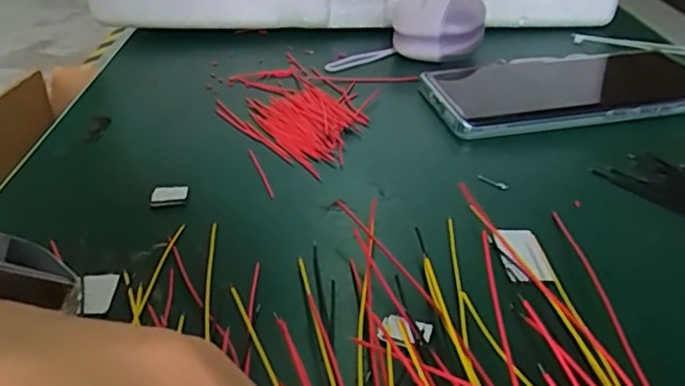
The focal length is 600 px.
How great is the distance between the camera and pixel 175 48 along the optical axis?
42.5 cm

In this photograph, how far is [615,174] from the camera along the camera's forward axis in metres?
0.276

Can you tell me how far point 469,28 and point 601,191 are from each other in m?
0.151

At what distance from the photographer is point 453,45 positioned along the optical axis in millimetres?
378

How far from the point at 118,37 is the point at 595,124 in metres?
2.552

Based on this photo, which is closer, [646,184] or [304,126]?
[646,184]

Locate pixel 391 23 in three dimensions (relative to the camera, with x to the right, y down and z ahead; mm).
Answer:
(33, -116, 411)

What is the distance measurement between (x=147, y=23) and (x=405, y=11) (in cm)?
18.2

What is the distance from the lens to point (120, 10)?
1.370 ft

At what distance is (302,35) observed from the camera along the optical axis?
432 mm

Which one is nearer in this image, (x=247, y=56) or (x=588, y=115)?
(x=588, y=115)

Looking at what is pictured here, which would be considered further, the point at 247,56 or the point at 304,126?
the point at 247,56

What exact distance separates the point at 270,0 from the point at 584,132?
8.90 inches

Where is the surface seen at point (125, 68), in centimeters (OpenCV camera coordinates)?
(-16.0, -9.2, 43.9)

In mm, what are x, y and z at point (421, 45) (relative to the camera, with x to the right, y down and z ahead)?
(51, -94, 388)

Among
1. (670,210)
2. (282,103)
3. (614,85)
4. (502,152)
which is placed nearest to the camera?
(670,210)

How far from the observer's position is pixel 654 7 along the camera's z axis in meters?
0.482

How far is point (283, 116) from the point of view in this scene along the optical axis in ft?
1.061

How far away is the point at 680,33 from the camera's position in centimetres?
42.5

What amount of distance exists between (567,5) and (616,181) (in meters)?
0.270

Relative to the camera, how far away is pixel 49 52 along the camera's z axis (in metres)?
2.434

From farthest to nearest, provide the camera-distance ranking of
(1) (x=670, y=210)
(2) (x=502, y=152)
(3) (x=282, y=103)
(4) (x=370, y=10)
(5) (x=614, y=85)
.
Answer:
1. (4) (x=370, y=10)
2. (5) (x=614, y=85)
3. (3) (x=282, y=103)
4. (2) (x=502, y=152)
5. (1) (x=670, y=210)
